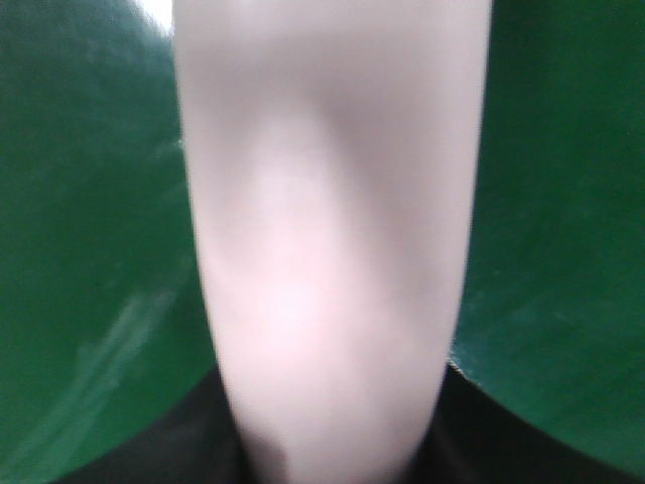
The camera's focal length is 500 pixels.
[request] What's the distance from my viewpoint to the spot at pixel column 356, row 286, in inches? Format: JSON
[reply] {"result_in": 2.8}
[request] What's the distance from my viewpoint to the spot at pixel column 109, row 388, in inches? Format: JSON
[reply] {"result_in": 6.8}
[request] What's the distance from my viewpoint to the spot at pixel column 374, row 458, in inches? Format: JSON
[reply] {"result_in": 3.1}
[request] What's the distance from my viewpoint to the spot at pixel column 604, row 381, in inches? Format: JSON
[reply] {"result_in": 6.7}
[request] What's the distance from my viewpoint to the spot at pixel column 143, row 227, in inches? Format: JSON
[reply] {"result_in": 5.8}
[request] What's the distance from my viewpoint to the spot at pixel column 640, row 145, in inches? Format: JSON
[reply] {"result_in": 5.4}
